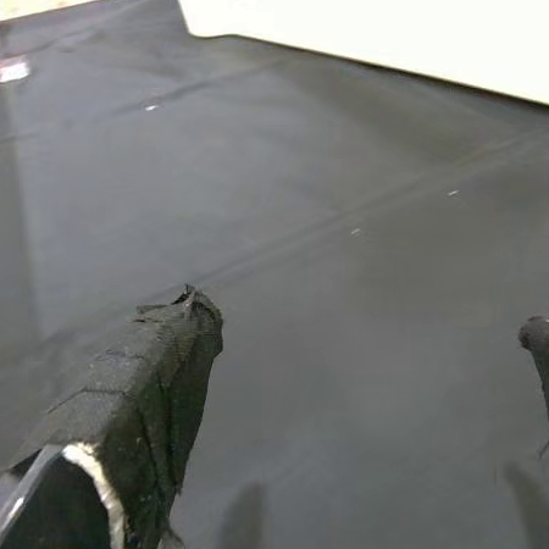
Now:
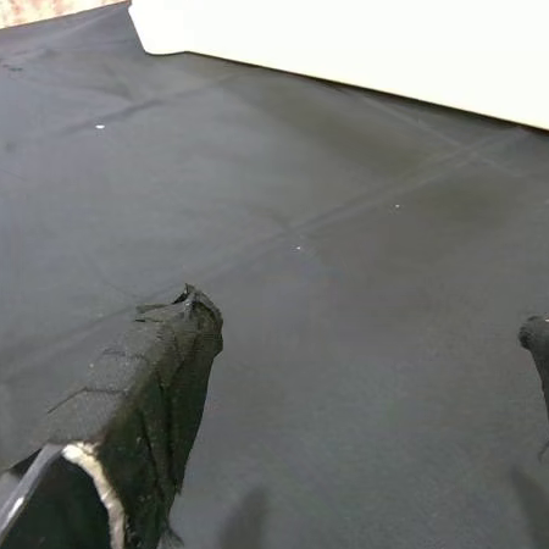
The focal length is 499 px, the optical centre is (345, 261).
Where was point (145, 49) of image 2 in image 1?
[191, 31]
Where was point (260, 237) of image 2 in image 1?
[313, 219]
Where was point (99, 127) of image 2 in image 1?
[149, 108]
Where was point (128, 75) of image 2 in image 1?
[176, 57]
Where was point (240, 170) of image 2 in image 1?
[291, 153]
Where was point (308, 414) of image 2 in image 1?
[367, 394]
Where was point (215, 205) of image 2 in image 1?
[267, 187]
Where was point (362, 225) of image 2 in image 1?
[416, 210]
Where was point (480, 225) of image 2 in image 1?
[536, 213]
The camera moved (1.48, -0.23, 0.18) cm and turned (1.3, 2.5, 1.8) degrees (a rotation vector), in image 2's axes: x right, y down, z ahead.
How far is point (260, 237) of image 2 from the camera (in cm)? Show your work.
Match in image 1: (313, 219)
Lens distortion: small
With the camera's turn undone = (313, 219) rotated by (-1.3, -2.5, -1.8) degrees = (290, 232)
Parallax in x = 290 - 260 = 30 px
Pixels from centre = 290 - 345 = -55 px
Depth = (focal length * move right - pixels from centre * move ahead) / parallax = (499 * 1.48 - (-55) * 0.18) / 30 = (738.52 - (-9.9)) / 30 = 748.42 / 30 = 24.9 cm
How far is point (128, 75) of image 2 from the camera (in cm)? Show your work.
Match in image 1: (176, 57)
Lens distortion: small
With the camera's turn undone = (176, 57) rotated by (-1.3, -2.5, -1.8) degrees = (147, 73)
Parallax in x = 147 - 128 = 19 px
Pixels from centre = 147 - 345 = -198 px
Depth = (focal length * move right - pixels from centre * move ahead) / parallax = (499 * 1.48 - (-198) * 0.18) / 19 = (738.52 - (-35.64)) / 19 = 774.16 / 19 = 40.7 cm
